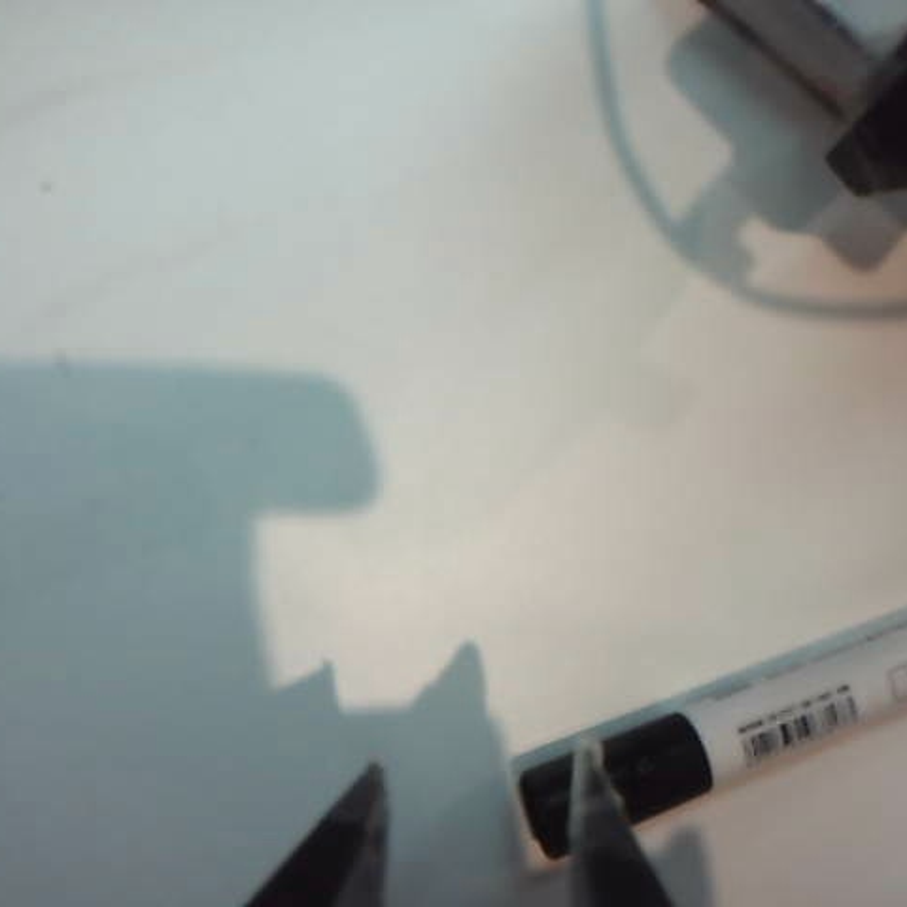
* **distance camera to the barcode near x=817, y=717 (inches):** 6.2
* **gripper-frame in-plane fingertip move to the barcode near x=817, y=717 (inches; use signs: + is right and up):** [2.1, -1.5]
